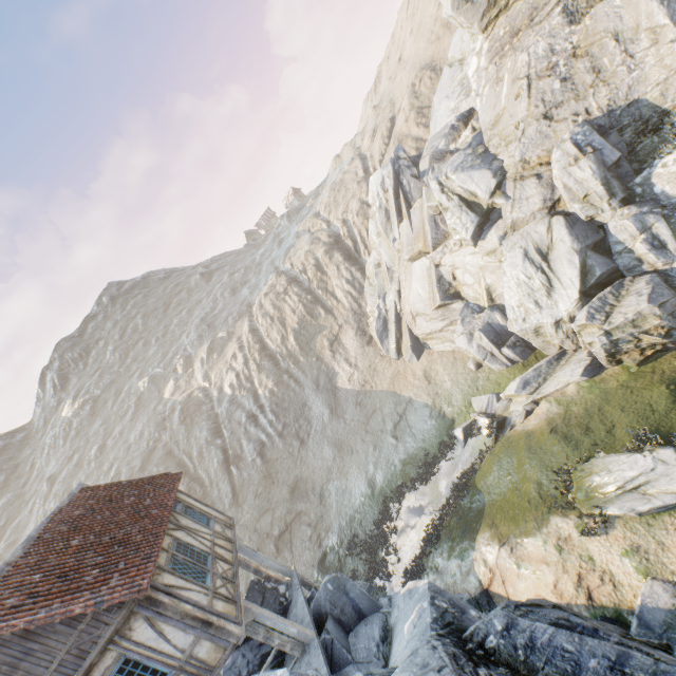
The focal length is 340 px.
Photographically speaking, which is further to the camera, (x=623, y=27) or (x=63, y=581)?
(x=623, y=27)

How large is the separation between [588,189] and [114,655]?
2304 cm

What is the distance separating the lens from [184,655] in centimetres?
864

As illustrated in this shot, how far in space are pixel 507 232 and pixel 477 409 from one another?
10.6m

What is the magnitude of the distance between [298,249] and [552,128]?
3917cm

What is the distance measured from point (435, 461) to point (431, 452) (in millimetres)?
876

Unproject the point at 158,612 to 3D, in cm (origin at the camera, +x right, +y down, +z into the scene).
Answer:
(-449, 687, 847)

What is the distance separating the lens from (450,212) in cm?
2211

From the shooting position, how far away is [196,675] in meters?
8.72

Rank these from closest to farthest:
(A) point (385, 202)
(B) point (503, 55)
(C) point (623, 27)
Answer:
(C) point (623, 27) < (B) point (503, 55) < (A) point (385, 202)

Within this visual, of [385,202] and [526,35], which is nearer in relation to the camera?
[526,35]

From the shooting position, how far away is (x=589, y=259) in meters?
15.5

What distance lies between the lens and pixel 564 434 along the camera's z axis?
14.2 meters

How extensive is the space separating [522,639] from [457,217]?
20.7 meters

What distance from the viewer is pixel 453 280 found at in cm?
2377

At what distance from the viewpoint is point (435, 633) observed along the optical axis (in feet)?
25.7

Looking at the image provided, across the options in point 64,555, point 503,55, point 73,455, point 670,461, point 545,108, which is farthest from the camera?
point 73,455

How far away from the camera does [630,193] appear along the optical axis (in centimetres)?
1477

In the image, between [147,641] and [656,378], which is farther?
[656,378]

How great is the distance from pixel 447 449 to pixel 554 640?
47.7ft

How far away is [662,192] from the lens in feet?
45.3

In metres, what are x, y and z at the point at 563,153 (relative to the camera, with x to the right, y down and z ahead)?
(10.29, -8.41, 15.43)

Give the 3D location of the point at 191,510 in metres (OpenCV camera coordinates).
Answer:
(-5.80, 6.85, 13.40)
